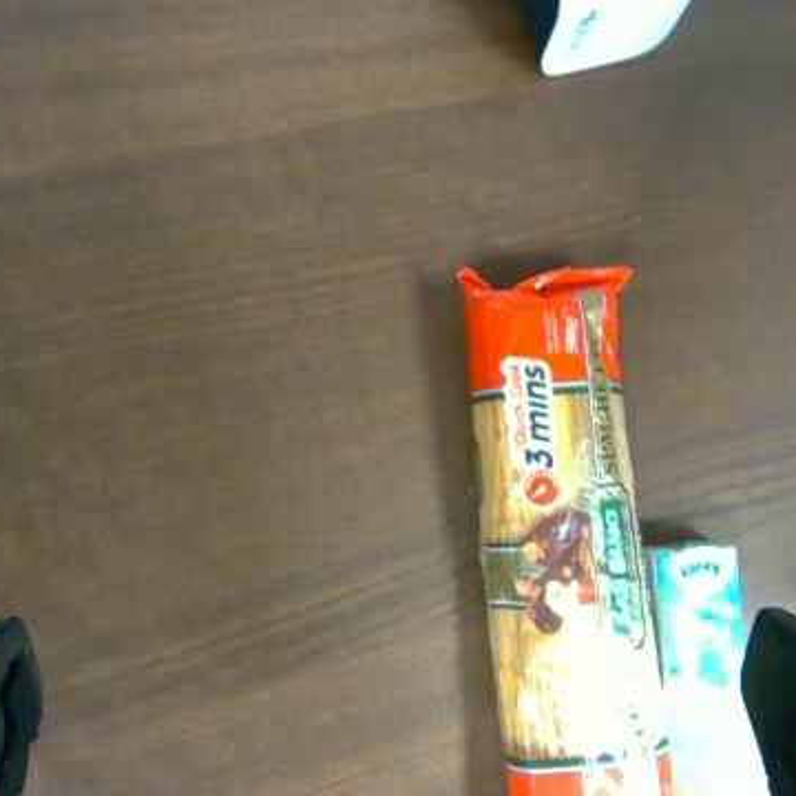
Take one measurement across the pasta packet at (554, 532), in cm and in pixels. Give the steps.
Real span ≈ 7.8 cm
Endpoints: (482, 539), (637, 526)
Apparent span = sqrt((637 - 482)^2 + (539 - 526)^2) = 156 px
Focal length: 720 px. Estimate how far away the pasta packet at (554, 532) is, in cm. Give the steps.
Depth = focal length * real span / apparent span = 720 * 7.8 / 156 = 36.0 cm
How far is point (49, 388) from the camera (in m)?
0.354
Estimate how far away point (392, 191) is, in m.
0.404
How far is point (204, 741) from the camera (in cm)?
34.3
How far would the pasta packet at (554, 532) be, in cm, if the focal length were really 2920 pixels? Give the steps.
Depth = focal length * real span / apparent span = 2920 * 7.8 / 156 = 146.0 cm
